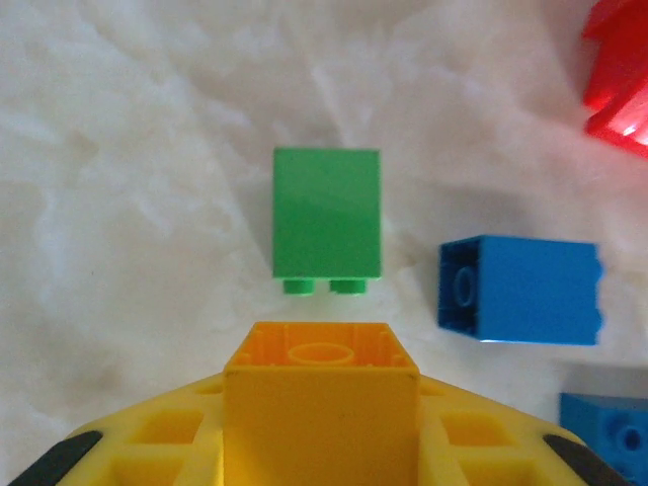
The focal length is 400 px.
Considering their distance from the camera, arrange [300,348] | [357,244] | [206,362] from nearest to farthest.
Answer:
[300,348] < [357,244] < [206,362]

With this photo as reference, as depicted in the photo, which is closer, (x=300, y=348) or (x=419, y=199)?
(x=300, y=348)

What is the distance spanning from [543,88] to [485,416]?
0.473 ft

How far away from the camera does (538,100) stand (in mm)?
158

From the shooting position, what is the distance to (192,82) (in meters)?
0.146

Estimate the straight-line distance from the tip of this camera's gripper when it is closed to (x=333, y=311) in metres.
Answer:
0.052

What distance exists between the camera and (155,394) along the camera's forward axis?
5.38 inches

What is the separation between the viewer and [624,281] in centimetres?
15.6

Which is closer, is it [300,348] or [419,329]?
[300,348]

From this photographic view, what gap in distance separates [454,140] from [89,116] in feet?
0.445

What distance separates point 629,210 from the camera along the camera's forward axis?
0.158m

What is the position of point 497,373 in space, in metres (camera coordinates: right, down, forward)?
(0.068, 0.048, 0.148)

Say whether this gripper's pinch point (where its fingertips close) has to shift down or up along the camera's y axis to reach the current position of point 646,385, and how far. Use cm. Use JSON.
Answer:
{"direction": "down", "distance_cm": 2.0}

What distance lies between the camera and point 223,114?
0.146m

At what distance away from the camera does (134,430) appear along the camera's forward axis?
2.51 inches

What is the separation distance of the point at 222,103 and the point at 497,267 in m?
0.110

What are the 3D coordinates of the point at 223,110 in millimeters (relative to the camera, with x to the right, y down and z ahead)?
(-35, -50, 147)

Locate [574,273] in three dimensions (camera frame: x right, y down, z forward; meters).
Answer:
(0.079, 0.008, 0.120)

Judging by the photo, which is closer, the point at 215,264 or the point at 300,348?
the point at 300,348

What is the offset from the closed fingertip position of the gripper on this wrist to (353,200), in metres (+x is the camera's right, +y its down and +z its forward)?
(0.010, -0.047, 0.022)

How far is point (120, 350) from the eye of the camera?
137 millimetres

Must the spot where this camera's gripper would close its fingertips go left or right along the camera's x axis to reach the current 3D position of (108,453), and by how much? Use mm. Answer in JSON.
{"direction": "left", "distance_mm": 31}

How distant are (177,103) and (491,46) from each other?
12.5 cm

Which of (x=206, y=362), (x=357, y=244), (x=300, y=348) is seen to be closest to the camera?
(x=300, y=348)

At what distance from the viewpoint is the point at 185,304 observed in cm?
14.0

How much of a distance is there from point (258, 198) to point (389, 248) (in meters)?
0.051

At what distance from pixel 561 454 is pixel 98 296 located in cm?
13.8
